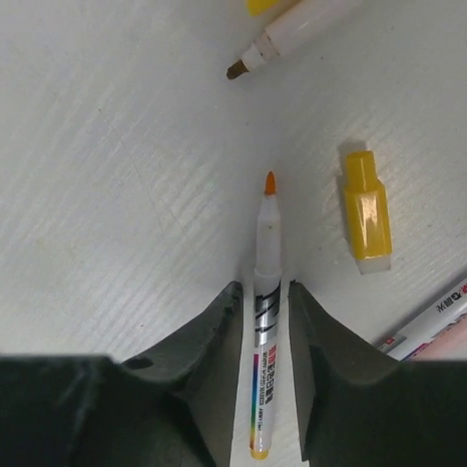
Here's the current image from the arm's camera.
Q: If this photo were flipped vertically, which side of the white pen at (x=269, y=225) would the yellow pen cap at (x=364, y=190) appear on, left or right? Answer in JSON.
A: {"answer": "right"}
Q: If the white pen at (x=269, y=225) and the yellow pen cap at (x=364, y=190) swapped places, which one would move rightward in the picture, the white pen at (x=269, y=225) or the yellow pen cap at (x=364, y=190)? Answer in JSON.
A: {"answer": "the white pen"}
